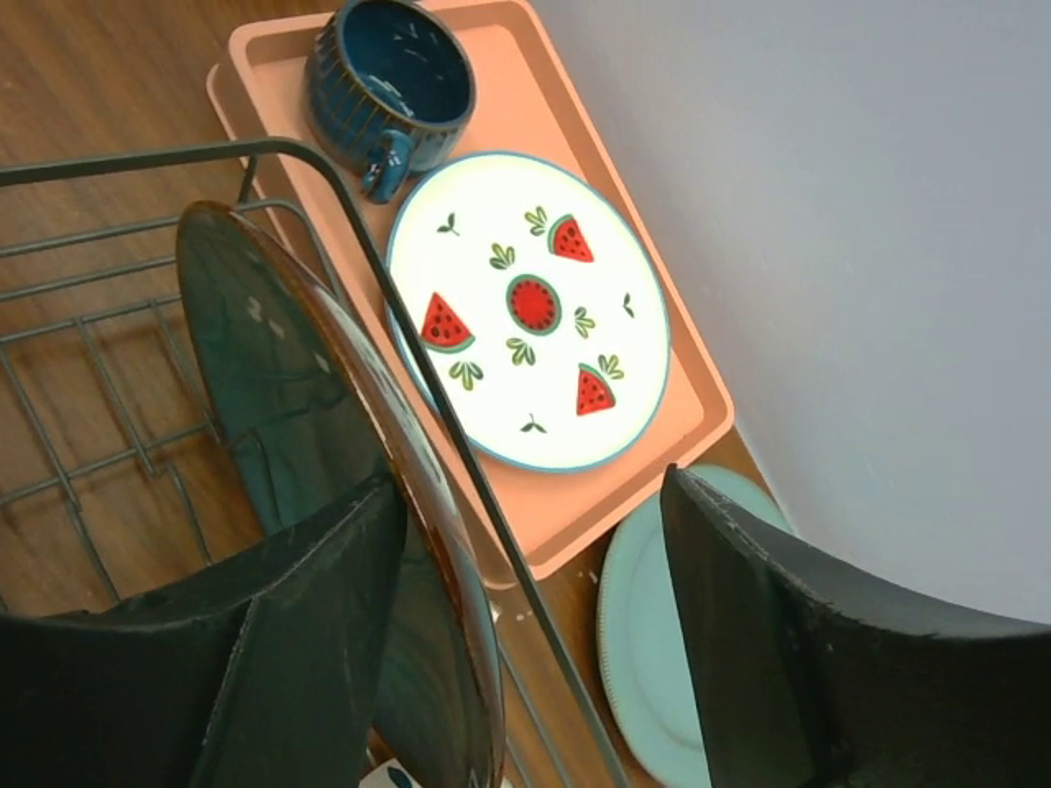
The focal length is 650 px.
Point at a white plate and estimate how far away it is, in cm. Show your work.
Location: (552, 386)
Opposite edges: (468, 156), (609, 458)
Size in the image = √((609 - 468)² + (458 - 156)²) = 333 px
Actual size ≈ 20.3 cm
Distance = focal length · actual size / size in the image = 650 · 20.3 / 333 = 39.6 cm
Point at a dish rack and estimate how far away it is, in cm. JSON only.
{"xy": [115, 332], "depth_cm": 29.8}
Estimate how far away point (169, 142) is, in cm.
32.8
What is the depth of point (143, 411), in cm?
29.7
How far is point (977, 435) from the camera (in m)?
0.405
